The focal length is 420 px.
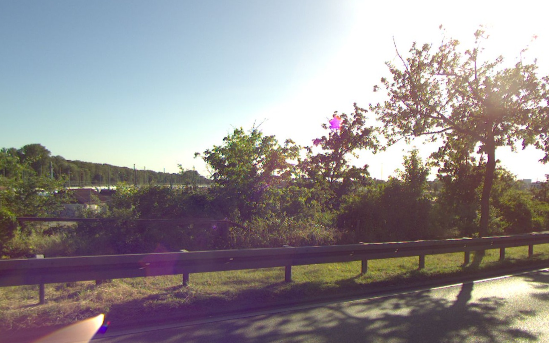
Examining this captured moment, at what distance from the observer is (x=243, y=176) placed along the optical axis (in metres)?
14.1

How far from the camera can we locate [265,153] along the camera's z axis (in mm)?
13779

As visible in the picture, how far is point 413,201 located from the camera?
16.1 meters

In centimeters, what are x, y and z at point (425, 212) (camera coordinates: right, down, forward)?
(576, 154, 1658)

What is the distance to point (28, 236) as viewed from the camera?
26.8 feet

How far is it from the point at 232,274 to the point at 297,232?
5.30m

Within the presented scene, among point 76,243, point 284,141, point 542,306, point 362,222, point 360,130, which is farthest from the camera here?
point 360,130

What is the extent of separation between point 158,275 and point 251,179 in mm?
7631

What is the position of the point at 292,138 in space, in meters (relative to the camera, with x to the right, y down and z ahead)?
(0.54, -1.00, 13.67)

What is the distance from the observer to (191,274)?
23.0 feet

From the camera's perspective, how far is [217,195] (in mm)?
12181

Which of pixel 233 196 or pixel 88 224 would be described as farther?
pixel 233 196

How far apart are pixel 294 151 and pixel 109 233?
6747 millimetres

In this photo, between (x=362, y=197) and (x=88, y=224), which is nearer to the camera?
(x=88, y=224)

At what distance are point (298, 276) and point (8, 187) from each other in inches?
276

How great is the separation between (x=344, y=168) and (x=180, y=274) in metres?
17.3

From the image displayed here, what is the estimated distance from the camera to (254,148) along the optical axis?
45.6ft

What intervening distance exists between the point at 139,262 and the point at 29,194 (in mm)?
6666

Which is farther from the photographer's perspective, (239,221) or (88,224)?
(239,221)

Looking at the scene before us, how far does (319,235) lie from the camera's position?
1279cm

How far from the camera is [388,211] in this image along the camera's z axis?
15855mm

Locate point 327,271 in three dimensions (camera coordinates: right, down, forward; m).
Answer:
(1.03, 1.89, 8.22)

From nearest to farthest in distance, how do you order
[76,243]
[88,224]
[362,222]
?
[76,243] < [88,224] < [362,222]
